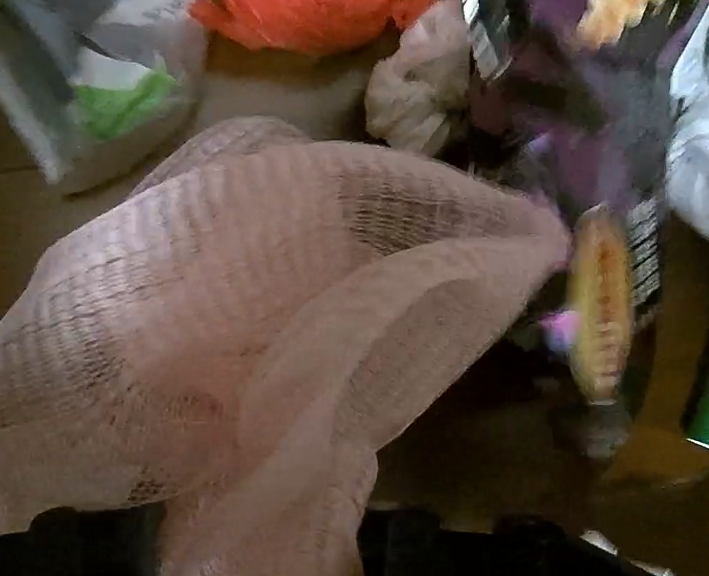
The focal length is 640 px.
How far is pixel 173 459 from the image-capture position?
0.107 meters

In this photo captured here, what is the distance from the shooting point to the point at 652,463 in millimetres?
246

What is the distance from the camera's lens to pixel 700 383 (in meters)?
0.252

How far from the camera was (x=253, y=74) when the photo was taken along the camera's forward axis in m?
0.199

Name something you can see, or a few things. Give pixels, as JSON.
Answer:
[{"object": "clear wrapper", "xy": [70, 29]}, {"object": "pink mesh net", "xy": [241, 311]}]

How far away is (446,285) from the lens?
108 mm

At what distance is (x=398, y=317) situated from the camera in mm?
106
